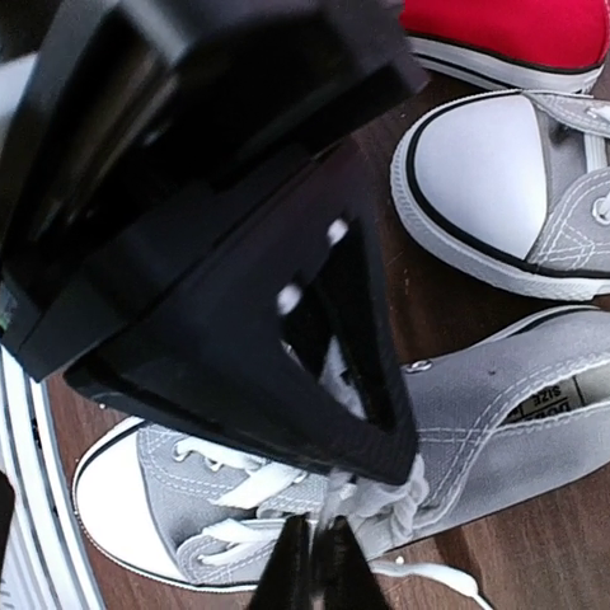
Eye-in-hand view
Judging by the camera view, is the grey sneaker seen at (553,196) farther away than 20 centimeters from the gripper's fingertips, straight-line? Nope
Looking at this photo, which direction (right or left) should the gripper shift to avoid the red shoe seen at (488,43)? Left
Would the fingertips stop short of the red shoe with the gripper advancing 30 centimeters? Nope
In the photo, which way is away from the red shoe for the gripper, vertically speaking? Down
